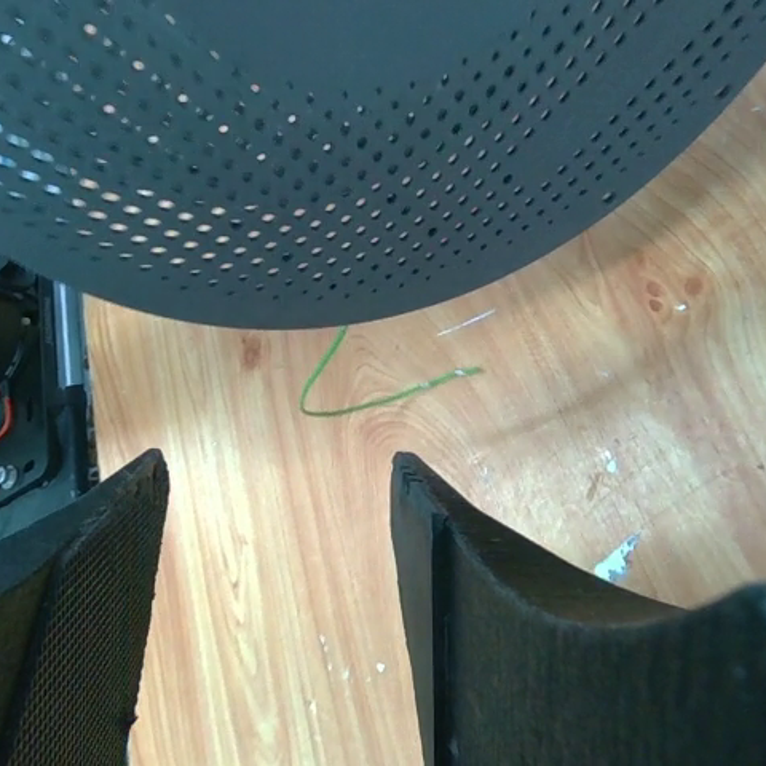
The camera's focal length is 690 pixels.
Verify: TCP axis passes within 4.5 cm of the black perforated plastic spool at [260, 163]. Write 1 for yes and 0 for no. 0
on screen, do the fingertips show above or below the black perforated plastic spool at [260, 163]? below
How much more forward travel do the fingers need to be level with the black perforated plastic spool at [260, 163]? 2.7 cm
